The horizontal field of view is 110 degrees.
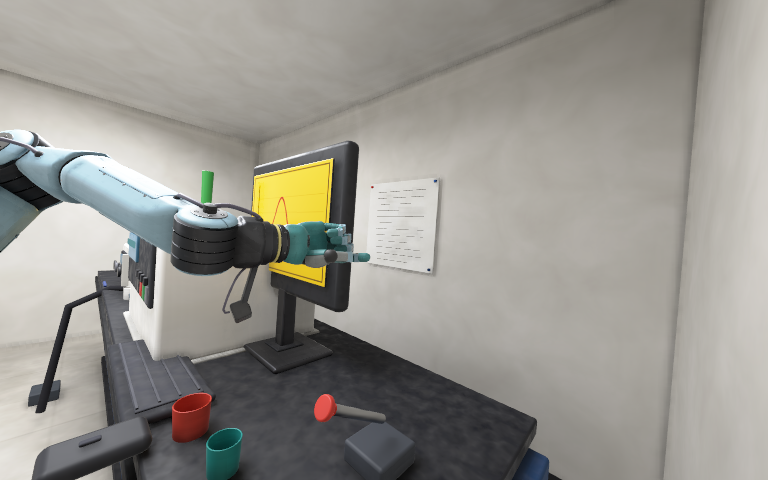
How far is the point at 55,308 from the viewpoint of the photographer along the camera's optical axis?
293.2 centimetres

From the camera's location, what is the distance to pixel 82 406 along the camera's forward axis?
1.954 meters

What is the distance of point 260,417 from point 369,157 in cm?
232.1

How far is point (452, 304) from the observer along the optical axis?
6.606 ft

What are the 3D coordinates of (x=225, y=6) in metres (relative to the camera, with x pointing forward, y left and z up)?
(1.668, 0.969, 1.427)

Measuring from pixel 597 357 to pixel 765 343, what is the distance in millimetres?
1199

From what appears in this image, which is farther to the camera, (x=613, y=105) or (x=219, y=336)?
(x=613, y=105)

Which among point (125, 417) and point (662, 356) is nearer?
point (125, 417)

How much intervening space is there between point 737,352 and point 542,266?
3.602 ft

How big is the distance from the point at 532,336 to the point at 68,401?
10.759 ft

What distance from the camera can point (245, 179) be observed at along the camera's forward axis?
4268mm

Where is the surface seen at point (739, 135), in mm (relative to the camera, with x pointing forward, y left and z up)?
(649, -845, 249)

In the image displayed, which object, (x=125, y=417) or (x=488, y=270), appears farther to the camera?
(x=488, y=270)

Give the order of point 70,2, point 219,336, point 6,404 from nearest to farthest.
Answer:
point 219,336
point 70,2
point 6,404

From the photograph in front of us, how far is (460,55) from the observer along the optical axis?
6.431 feet

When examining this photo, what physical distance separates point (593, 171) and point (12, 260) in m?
5.013

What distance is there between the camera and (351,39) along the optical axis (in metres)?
1.875

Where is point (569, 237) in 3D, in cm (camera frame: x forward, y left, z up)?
(154.2, -104.9, 1.4)

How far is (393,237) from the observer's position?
239.0 centimetres

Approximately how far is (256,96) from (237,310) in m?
3.075

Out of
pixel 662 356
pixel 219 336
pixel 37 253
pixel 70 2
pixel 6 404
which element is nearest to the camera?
pixel 219 336

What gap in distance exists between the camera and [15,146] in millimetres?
408

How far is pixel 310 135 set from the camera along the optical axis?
133.57 inches
